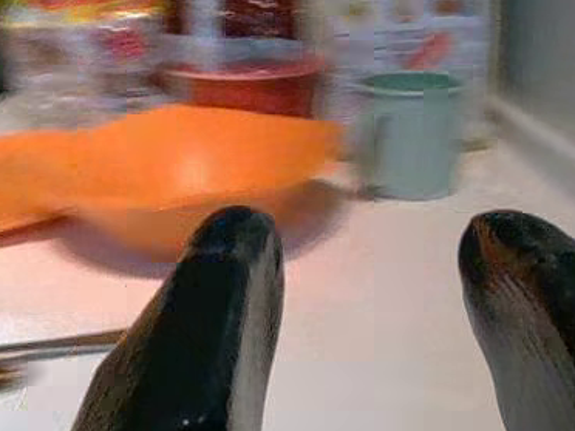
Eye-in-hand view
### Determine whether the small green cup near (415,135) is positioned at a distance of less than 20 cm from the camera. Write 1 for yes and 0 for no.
0

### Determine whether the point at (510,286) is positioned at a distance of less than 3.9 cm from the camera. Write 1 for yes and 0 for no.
0

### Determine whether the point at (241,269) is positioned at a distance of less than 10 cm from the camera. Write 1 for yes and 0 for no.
1

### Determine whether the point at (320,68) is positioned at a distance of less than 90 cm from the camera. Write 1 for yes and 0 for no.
1

